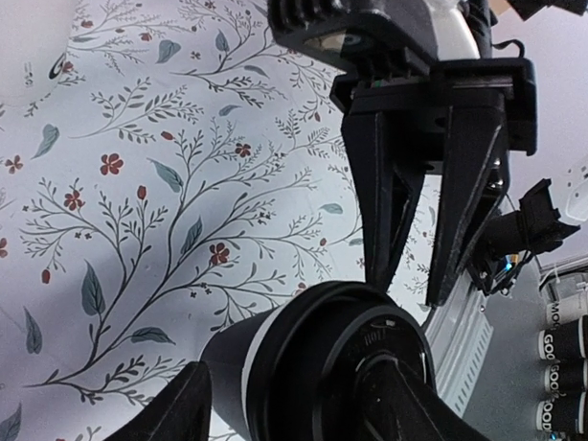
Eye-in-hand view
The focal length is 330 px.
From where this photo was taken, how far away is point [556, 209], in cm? 32.3 centimeters
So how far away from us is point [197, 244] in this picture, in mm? 211 millimeters
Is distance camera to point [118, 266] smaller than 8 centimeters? nope
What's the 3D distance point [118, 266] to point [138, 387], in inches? 2.9 inches
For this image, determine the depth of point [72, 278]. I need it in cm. 15.9 centimeters
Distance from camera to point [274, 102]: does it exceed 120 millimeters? yep
